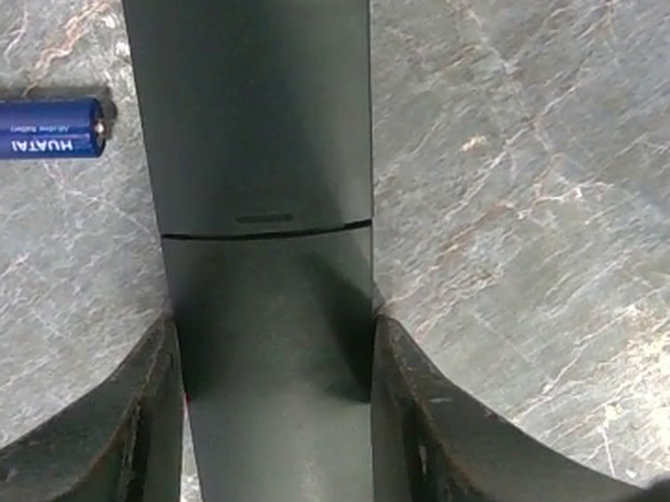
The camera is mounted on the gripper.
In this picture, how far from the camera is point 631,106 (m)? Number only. 0.133
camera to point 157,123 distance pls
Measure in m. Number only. 0.119
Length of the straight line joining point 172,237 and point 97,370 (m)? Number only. 0.043
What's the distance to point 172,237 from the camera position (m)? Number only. 0.129
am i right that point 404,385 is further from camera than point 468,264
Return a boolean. false
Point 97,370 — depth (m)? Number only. 0.153
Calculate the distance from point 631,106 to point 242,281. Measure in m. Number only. 0.076
